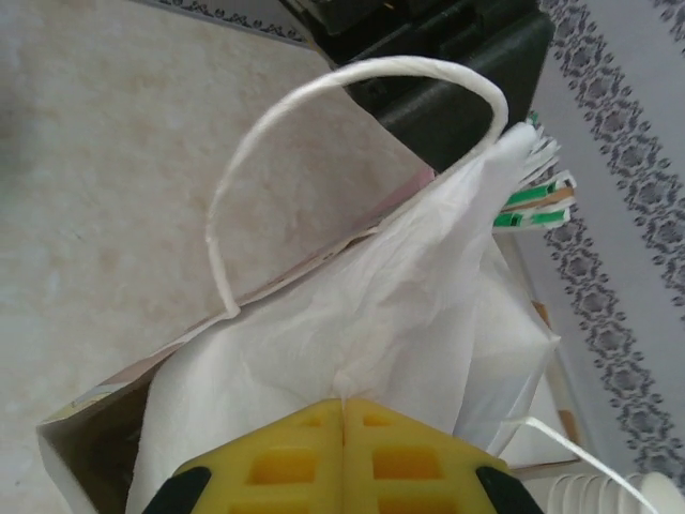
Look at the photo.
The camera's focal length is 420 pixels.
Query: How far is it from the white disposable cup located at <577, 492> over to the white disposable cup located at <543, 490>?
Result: About 0.036 metres
